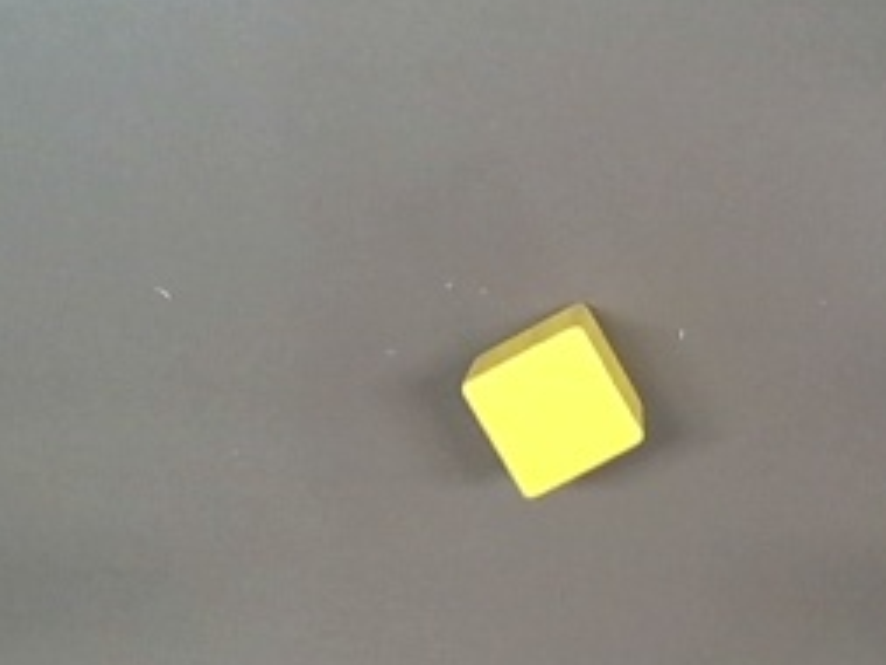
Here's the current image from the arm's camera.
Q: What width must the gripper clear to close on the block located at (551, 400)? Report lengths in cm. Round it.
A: 5 cm
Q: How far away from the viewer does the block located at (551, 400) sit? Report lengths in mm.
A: 480 mm
